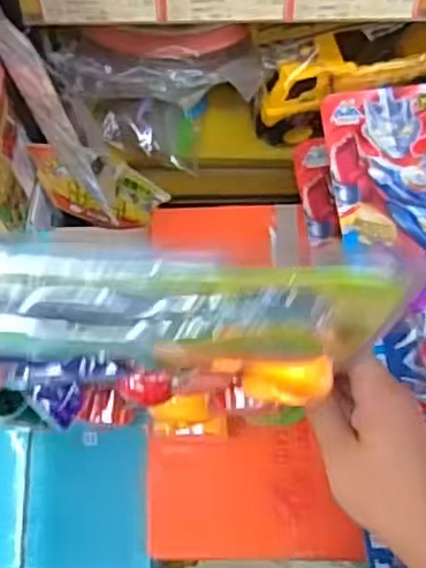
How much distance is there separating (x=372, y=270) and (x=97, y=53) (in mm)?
321

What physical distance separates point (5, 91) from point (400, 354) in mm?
407

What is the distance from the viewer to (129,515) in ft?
2.188

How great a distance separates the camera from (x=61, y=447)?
678 millimetres

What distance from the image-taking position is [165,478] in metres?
0.645

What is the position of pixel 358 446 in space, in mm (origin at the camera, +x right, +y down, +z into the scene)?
(87, 98, 466)

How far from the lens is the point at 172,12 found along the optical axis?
54.4 cm

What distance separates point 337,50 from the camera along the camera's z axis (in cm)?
69.0

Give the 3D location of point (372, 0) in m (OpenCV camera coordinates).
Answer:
(0.113, -0.203, 0.534)

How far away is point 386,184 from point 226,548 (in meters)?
0.348

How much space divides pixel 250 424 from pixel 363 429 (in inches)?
7.28

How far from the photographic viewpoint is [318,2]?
53.7cm

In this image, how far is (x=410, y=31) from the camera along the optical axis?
696mm

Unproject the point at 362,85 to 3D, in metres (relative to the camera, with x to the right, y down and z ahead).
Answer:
(0.138, -0.186, 0.701)

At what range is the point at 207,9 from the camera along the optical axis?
53.9cm

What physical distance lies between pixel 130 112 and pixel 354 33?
23.1 centimetres

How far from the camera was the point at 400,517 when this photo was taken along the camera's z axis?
452 millimetres
